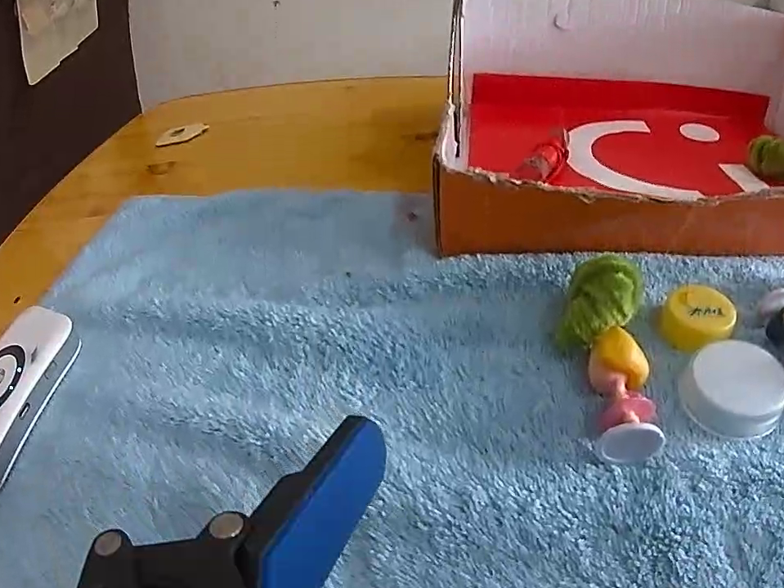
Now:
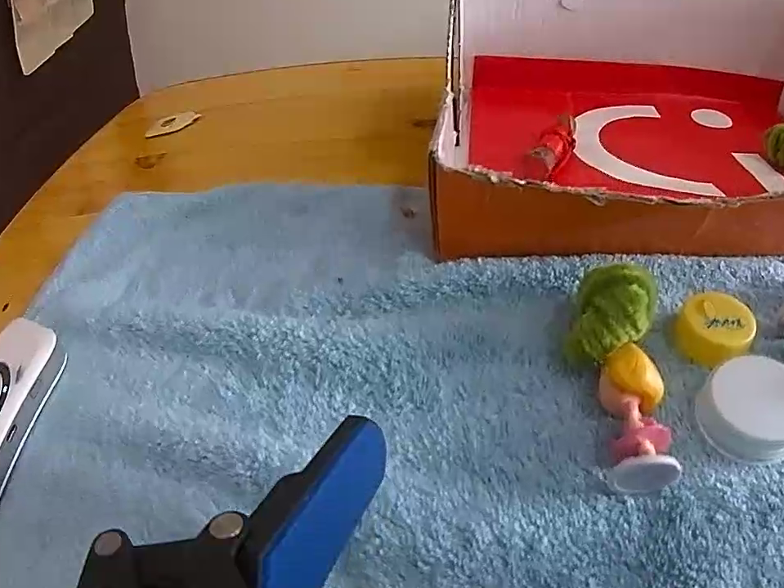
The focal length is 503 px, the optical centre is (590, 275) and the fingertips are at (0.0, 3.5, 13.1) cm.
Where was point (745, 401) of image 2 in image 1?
[726, 381]
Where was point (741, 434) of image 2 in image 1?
[722, 411]
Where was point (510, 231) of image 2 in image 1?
[507, 228]
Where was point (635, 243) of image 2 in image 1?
[623, 240]
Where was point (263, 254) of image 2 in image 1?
[275, 251]
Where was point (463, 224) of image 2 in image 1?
[464, 222]
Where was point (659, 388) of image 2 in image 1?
[644, 367]
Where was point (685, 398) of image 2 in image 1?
[669, 379]
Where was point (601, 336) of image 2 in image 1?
[590, 320]
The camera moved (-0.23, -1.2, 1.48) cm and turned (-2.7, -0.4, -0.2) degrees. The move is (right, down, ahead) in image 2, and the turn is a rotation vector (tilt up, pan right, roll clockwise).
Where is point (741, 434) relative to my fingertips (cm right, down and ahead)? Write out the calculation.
Match in image 1: (722, 411)
Lens distortion: too large to triangulate
Depth by eye ≈ 14.5 cm
Right of the camera ≈ 4.7 cm
Down from the camera ≈ 4.9 cm
Offset = (right, down, depth) − fingertips = (4.7, 4.9, 14.5) − (0.0, 3.5, 13.1) = (4.7, 1.4, 1.4) cm
Would closing now pinch that exact spot? maybe
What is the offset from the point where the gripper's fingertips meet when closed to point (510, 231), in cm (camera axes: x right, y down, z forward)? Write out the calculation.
Match in image 1: (507, 228)
Lens distortion: small
Corrected for the turn = (507, 228) rotated by (2.7, 0.4, 0.2) degrees = (510, 204)
Shift in y = 204 − 231 = -27 px
Pixels from centre = 204 − 275 = -71 px
Depth = (focal length × move down − pixels from centre × move ahead) ÷ shift = (503 × (-1.2) − (-71) × 1.48) ÷ (-27) = (-603.6 − (-105.08)) ÷ (-27) = -498.52 ÷ (-27) = 18.5 cm
Right of the camera = (x − centre x) × depth ÷ focal length = (510 − 590) × 18.5 ÷ 503 = -2.9 cm
Down from the camera = (y − centre y) × depth ÷ focal length = (231 − 275) × 18.5 ÷ 503 = -1.6 cm
Offset = (right, down, depth) − fingertips = (-2.9, -1.6, 18.5) − (0.0, 3.5, 13.1) = (-2.9, -5.1, 5.4) cm
Would closing now pinch that exact spot? no
